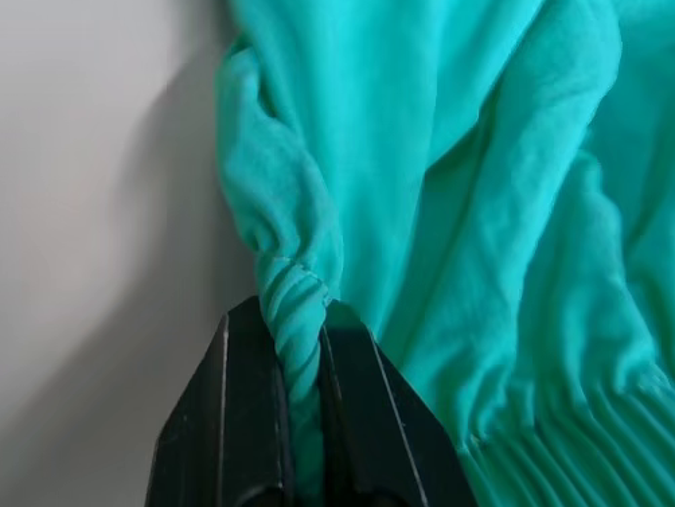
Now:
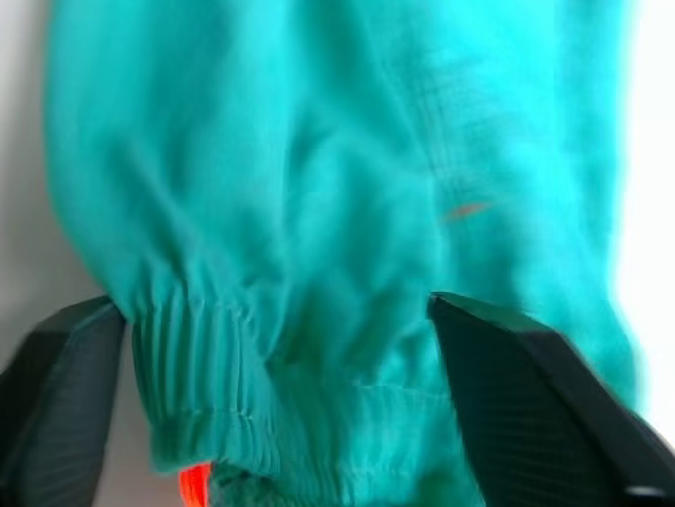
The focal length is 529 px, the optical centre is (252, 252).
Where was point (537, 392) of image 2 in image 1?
on the gripper
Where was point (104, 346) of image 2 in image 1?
on the gripper
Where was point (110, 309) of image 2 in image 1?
on the gripper
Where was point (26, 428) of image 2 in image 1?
on the gripper
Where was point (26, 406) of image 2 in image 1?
on the gripper
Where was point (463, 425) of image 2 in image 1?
on the gripper
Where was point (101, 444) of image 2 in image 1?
on the gripper
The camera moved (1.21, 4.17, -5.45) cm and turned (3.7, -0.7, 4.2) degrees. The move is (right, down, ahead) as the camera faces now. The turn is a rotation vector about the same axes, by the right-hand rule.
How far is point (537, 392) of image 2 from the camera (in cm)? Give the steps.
Match in image 1: it moves with the camera, so can't triangulate
Depth by eye ≈ 6.8 cm
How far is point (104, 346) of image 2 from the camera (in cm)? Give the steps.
Match in image 1: it moves with the camera, so can't triangulate
Depth by eye ≈ 8.1 cm
